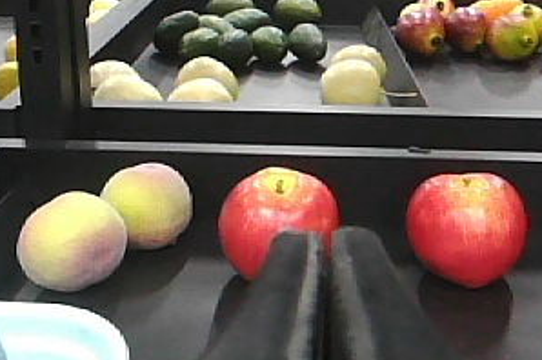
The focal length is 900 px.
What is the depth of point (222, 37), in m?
1.308
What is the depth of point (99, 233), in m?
0.695
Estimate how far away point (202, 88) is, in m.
1.000
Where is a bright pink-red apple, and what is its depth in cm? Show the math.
Pixel: (466, 217)
Endpoints: (408, 230), (526, 230)
Apparent size = 526 - 408 = 118 px
Actual size ≈ 9.4 cm
Distance from the camera = focal length * actual size / apparent size = 900 * 9.4 / 118 = 71.7 cm
